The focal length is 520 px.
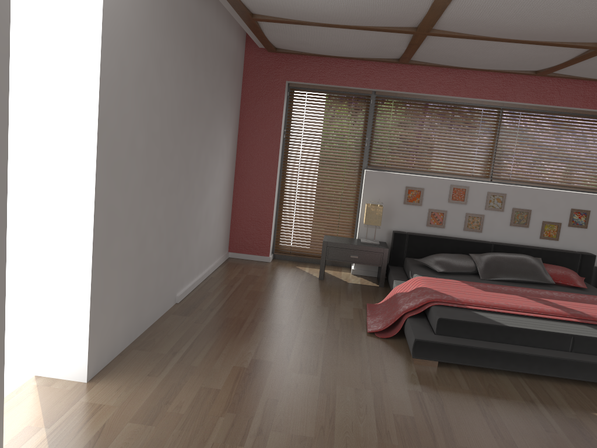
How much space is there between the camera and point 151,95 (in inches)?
129

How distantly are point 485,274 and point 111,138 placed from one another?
370 centimetres

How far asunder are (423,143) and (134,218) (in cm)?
384

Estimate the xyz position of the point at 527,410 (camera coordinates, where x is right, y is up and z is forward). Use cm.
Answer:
(135, -110, 305)

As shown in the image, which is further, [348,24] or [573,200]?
[573,200]

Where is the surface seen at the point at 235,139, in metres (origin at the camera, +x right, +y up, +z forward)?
(-0.71, 0.96, 5.89)

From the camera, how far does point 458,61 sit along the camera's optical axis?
16.0 ft

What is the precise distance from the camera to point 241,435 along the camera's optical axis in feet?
8.15

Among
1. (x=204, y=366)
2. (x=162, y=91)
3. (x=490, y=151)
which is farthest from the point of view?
(x=490, y=151)

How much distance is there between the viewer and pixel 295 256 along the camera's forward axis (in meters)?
6.32

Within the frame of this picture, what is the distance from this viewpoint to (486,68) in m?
5.23

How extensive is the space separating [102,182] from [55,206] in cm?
27

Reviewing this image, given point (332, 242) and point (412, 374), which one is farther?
point (332, 242)

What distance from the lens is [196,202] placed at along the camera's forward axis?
4575mm

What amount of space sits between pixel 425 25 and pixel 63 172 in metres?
2.72

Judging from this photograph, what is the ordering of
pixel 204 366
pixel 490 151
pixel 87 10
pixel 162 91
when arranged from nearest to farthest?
pixel 87 10, pixel 204 366, pixel 162 91, pixel 490 151

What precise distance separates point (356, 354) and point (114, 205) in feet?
6.23

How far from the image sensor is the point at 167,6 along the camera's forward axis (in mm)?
3373

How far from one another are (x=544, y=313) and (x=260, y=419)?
2422 millimetres

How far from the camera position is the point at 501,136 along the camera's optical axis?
19.5 ft

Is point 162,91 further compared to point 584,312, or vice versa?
point 584,312

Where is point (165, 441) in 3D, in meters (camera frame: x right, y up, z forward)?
(-0.61, -1.00, 2.37)

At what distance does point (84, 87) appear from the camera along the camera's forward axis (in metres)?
2.61
